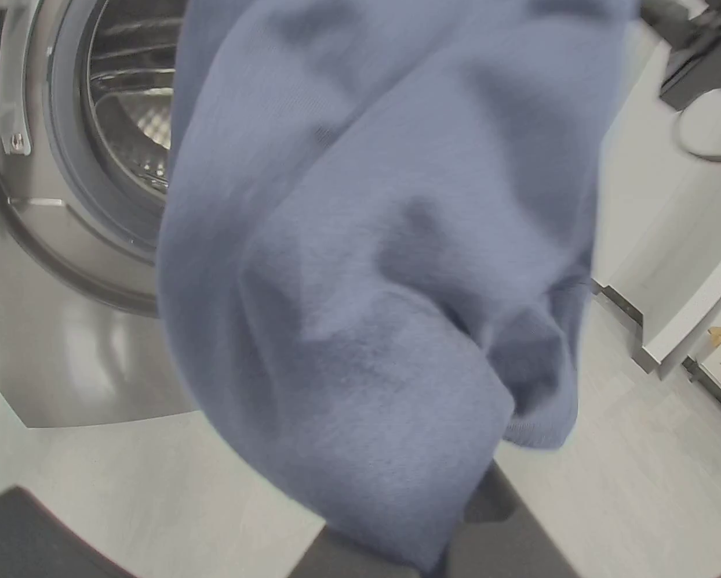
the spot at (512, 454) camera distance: 0.602 metres
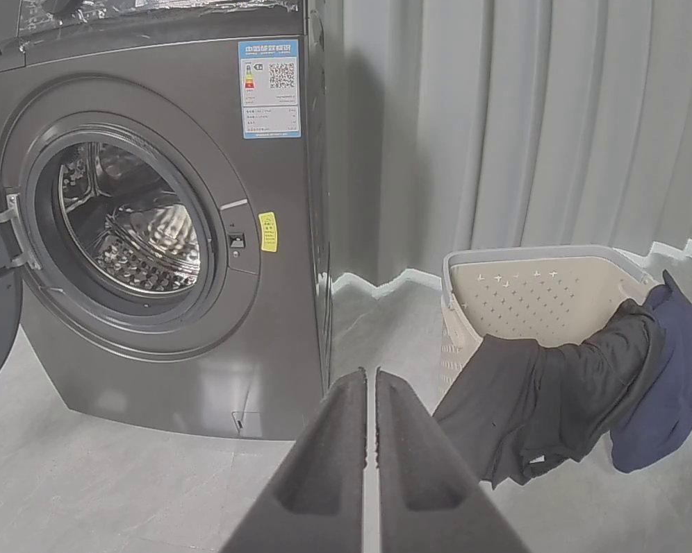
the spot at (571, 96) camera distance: 0.856 metres
